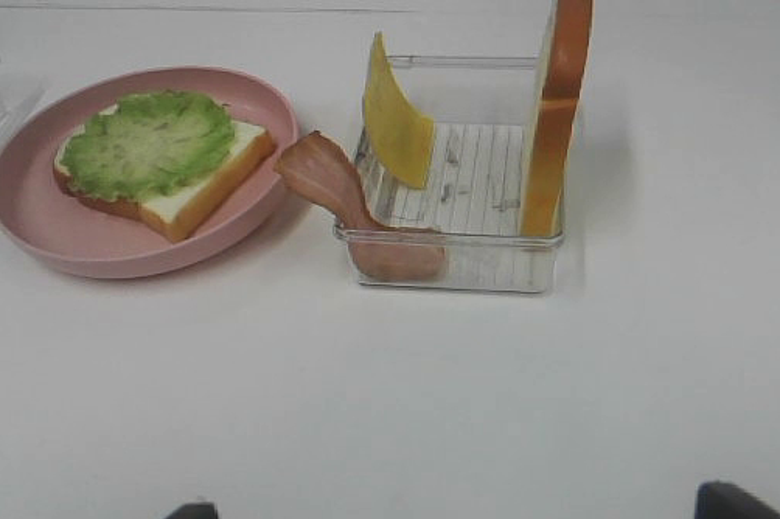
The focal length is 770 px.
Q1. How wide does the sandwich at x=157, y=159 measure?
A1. Around 11.2 cm.

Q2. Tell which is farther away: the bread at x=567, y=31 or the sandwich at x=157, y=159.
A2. The sandwich.

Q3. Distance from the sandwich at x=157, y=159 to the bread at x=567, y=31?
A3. Around 28.4 cm.

